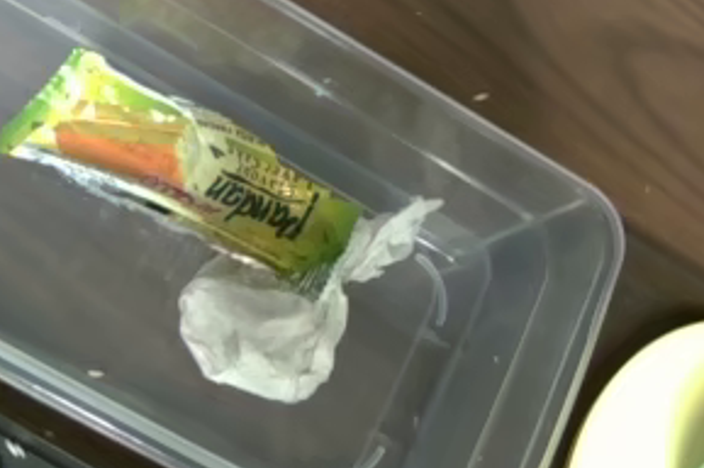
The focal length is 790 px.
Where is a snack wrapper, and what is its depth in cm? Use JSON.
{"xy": [161, 154], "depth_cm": 30.1}
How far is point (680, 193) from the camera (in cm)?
39.2
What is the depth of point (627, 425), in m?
0.34
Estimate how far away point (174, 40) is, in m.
0.31
